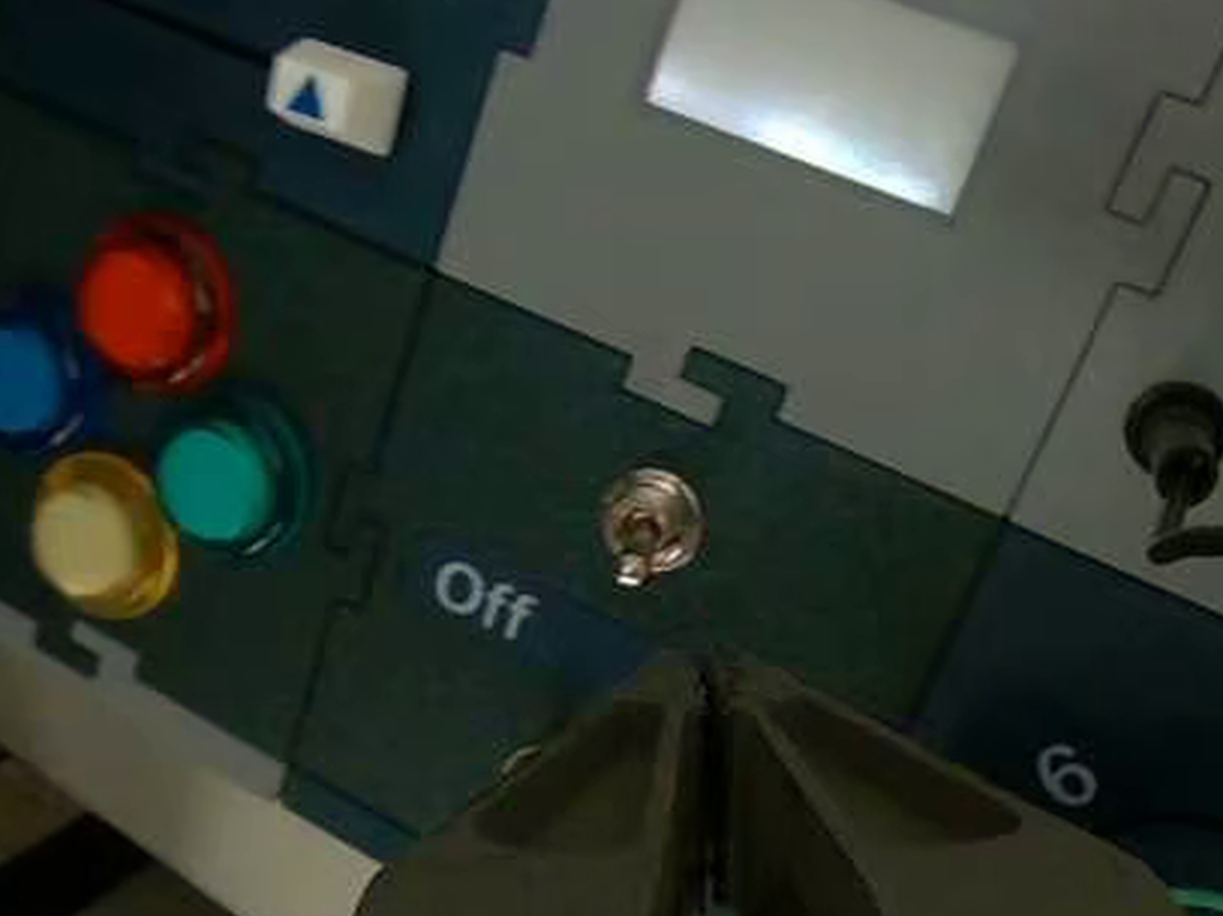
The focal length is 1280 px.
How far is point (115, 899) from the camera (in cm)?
53.5
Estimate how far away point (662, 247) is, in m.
0.198
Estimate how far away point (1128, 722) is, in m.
0.188
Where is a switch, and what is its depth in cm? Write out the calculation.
Pixel: (650, 524)
Edge pixels: (626, 472), (671, 570)
Size in pixels = √((671 - 626)² + (570 - 472)²) = 108 px
Actual size ≈ 1.7 cm
Distance = focal length × actual size / size in pixels = 1280 × 1.7 / 108 = 20.1 cm
